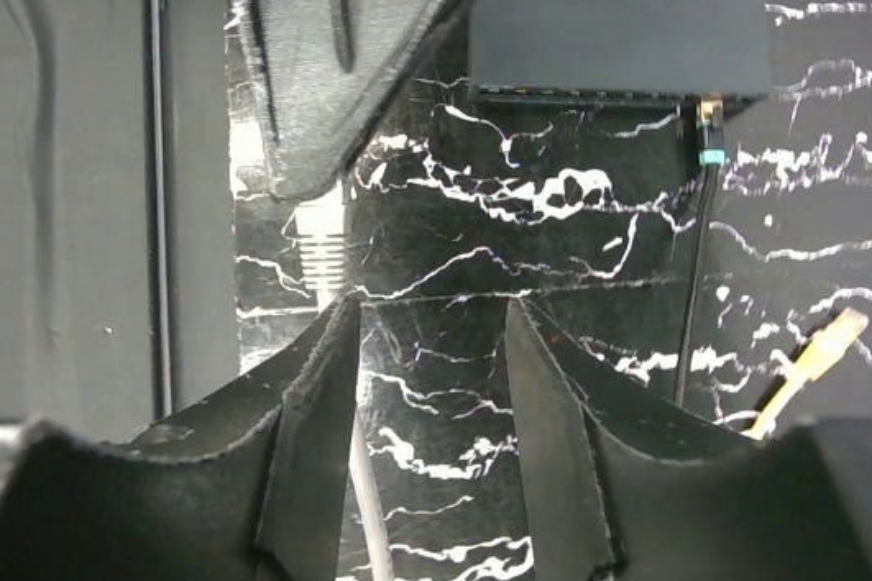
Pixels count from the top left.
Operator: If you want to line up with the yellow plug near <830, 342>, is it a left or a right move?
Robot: Right, no doubt.
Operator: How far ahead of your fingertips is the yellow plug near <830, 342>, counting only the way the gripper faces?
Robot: Looks like 3.5 in.
